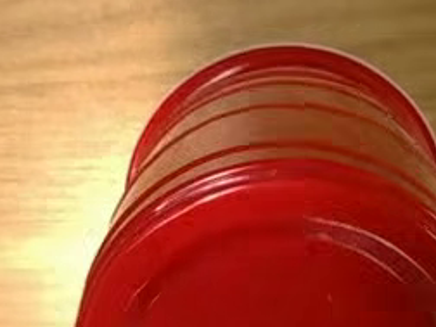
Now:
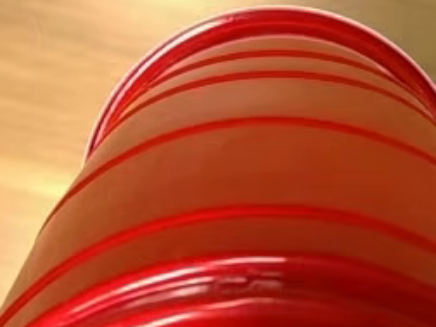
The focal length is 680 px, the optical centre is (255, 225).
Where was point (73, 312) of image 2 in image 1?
moved
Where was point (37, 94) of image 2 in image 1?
out of view
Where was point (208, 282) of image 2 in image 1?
moved
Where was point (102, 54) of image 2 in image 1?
out of view
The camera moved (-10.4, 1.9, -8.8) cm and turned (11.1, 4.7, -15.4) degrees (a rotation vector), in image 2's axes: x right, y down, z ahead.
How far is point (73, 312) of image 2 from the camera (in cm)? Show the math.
Same point in image 1: it moved, so can't triangulate
Depth ≈ 5.8 cm
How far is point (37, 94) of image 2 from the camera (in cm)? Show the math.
Same point in image 1: out of view, so can't triangulate
Depth ≈ 28.2 cm
